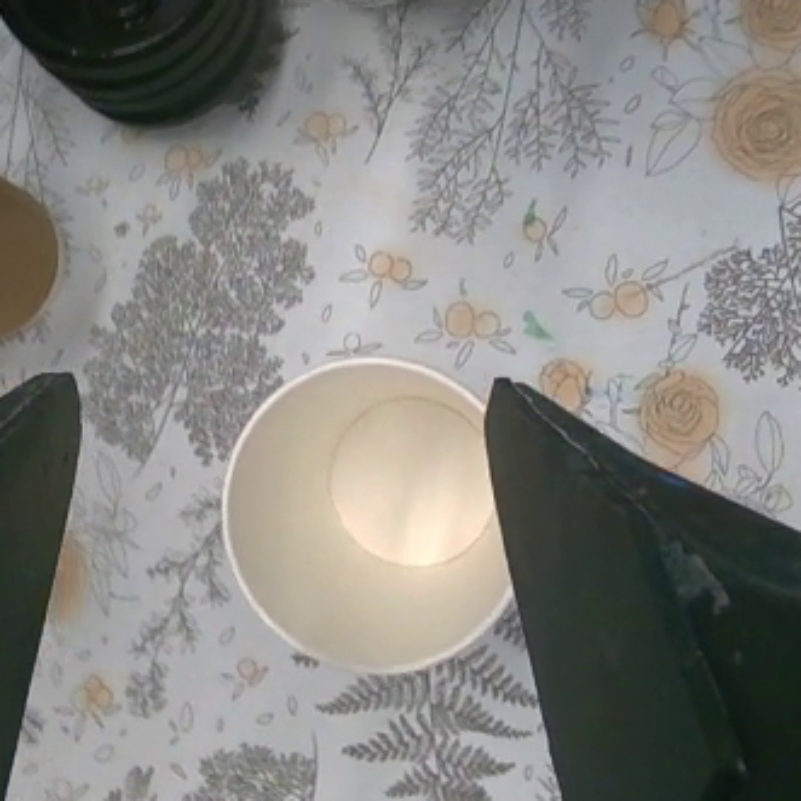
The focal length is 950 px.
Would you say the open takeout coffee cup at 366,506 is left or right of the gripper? Right
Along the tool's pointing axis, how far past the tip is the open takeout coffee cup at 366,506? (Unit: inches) 3.2in
